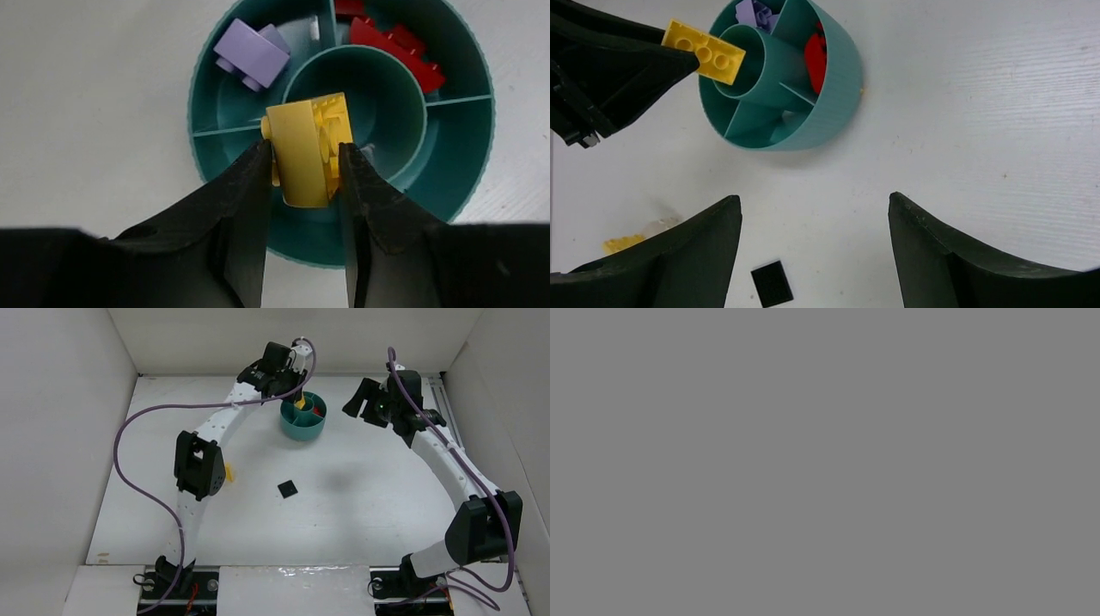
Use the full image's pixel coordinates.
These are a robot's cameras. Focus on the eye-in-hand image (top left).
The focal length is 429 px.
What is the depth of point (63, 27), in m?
0.282
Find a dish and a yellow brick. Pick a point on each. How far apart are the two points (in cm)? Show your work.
Dish: at (462, 163), depth ≈ 22.4 cm
Yellow brick: at (310, 140), depth ≈ 13.0 cm
Difference in the image plane ≈ 8.0 cm
Depth difference = 22.4 - 13.0 = 9.4 cm
Straight-line distance = √(difference in the image plane² + depth difference²) = √(8.0² + 9.4²) = 12.3 cm
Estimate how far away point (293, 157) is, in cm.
13.3
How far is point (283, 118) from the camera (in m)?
0.132
